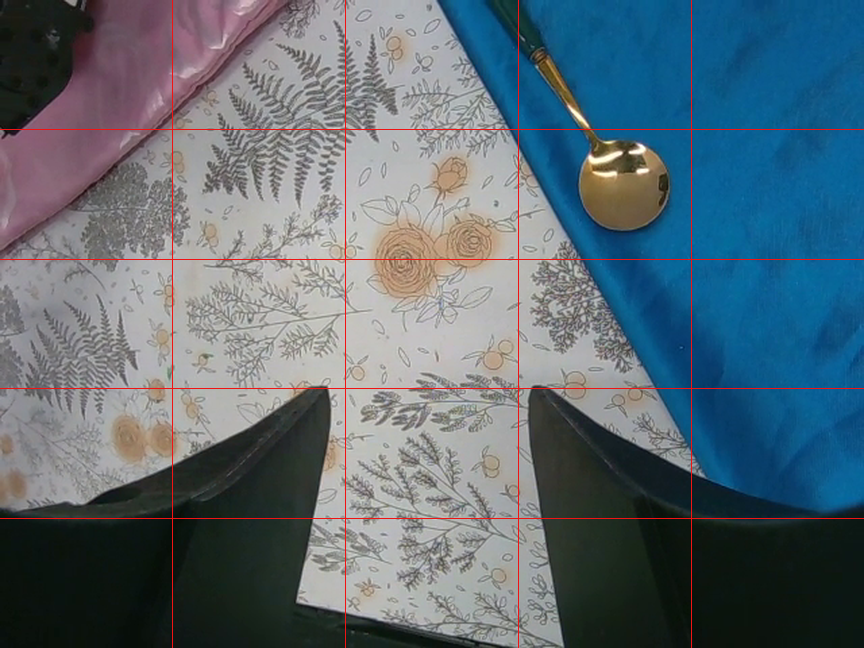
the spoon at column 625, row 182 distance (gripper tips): 6.4 inches
